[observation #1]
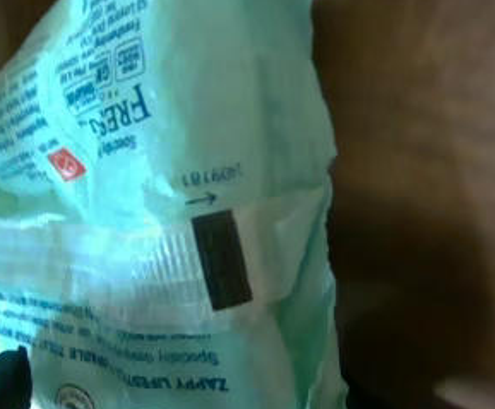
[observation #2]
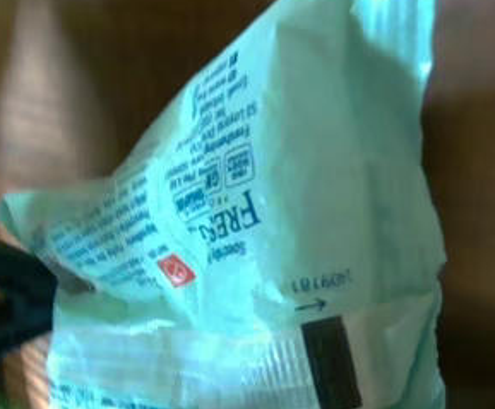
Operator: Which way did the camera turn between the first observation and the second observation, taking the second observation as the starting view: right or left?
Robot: right
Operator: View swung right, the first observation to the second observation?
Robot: no
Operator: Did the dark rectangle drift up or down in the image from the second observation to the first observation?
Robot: up
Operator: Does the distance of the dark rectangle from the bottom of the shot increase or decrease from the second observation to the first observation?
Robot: increase
